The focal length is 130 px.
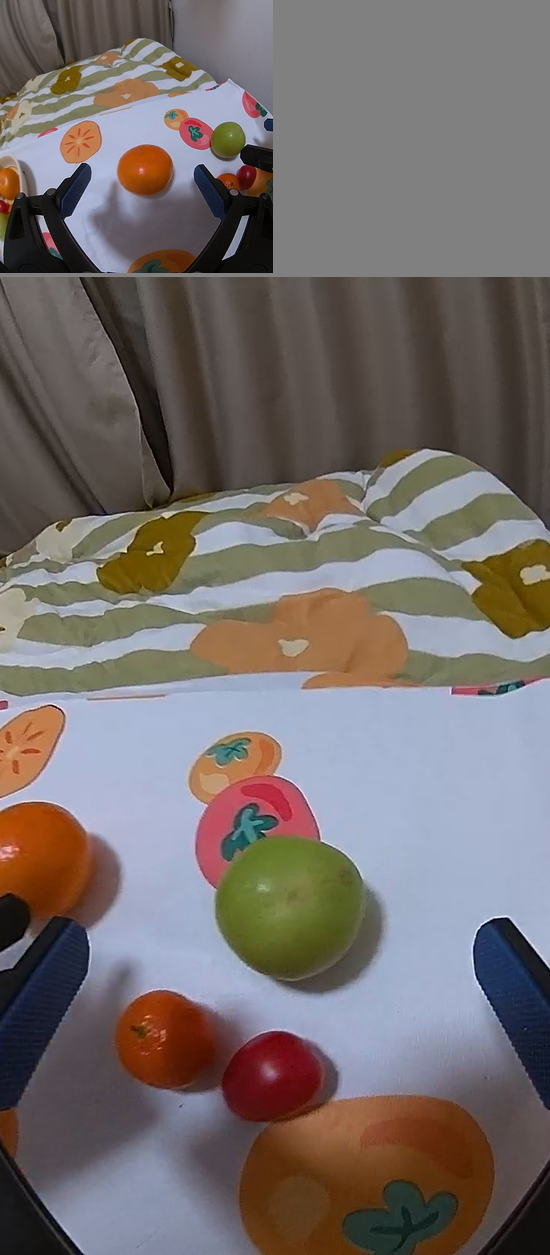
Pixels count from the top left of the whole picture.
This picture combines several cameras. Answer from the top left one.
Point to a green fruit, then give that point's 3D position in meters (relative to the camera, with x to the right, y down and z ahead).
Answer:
(228, 140), at (0.115, 0.006, 0.133)

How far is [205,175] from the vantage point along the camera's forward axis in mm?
88

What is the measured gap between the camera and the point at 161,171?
0.399ft

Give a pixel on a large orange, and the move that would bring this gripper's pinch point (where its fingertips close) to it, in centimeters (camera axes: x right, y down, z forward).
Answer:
(145, 169), offset (0.2, 0.4, -1.2)

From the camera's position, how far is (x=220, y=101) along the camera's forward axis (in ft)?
0.739

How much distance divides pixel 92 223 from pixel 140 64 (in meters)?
0.693

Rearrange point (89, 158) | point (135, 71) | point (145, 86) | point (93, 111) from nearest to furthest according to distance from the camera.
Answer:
point (89, 158)
point (93, 111)
point (145, 86)
point (135, 71)

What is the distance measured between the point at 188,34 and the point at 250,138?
3.366 feet

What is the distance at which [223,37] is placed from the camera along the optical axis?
47.0 centimetres

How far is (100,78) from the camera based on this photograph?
60.2cm

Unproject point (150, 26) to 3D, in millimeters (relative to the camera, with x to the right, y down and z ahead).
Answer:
(112, -1003, 864)

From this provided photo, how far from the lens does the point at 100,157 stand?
18.5cm

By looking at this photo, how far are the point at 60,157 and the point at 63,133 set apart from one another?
0.053 meters

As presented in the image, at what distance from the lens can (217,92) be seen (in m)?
0.243

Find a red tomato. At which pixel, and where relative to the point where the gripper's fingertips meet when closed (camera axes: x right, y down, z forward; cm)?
[246,176], offset (13.5, 2.9, -1.6)

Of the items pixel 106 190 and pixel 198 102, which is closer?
pixel 106 190

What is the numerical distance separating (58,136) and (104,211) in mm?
165

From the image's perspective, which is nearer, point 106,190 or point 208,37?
point 106,190

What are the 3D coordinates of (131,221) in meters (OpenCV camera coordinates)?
(-0.007, 0.102, 0.130)

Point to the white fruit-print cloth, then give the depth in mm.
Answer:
(144, 220), 129 mm

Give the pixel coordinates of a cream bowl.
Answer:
(19, 168)

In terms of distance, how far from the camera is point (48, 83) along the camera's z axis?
2.405 ft

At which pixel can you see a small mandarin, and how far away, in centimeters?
[229, 182], 11.2 centimeters
